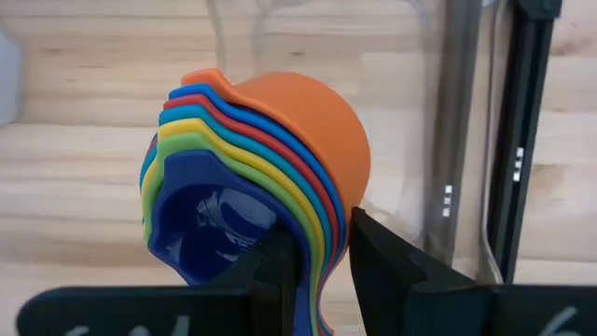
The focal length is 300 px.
**Question:** Say which is more distant from the camera: the spot at (535, 164) or the spot at (155, 205).
**Answer:** the spot at (535, 164)

**Question:** Calculate the distance from the spot at (171, 175) to the spot at (252, 87). (in millimetres)
**Answer:** 38mm

**Question:** What is the distance between the camera and the spot at (19, 14) (millimetres)?
**Answer:** 277mm

**Question:** What is the range offset of the spot at (49, 151) behind the spot at (299, 152) (millimetres)?
**Answer:** 210mm

**Question:** Measure how far the spot at (535, 164) and the spot at (19, 14) are from each other. (in millimetres)
**Answer:** 495mm

**Question:** Estimate the distance that separates the spot at (49, 151) and the spot at (299, 152). (in millimetres)
**Answer:** 323mm

**Question:** Determine whether the spot at (171, 175) is positioned at a distance of less than 40mm from the camera.
**Answer:** no

